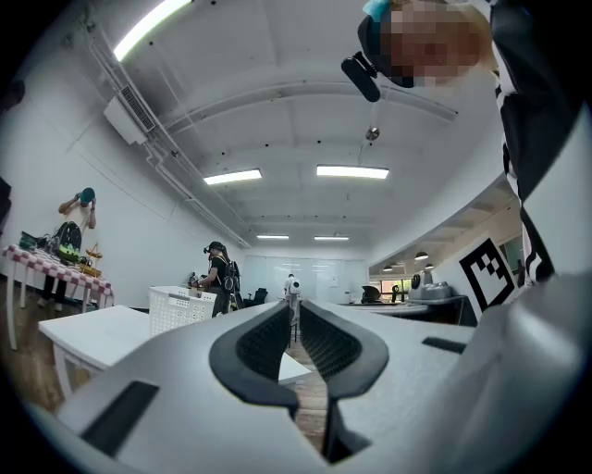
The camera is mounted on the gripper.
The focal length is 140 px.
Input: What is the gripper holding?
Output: The gripper isn't holding anything.
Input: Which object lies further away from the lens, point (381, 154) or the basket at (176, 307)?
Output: Point (381, 154) is farther.
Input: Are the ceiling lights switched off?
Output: No, the ceiling lights are on.
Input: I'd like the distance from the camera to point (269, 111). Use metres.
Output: Estimated at 1.88 m.
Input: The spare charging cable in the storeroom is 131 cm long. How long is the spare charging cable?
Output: 131 cm
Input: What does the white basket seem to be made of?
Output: It seems to be made of plastic.
